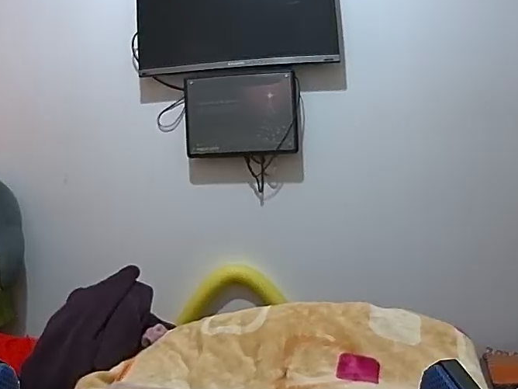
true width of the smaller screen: 0.40 m
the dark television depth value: 1.57 m
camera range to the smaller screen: 1.63 m
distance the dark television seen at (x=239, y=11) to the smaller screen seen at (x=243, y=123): 0.41 m
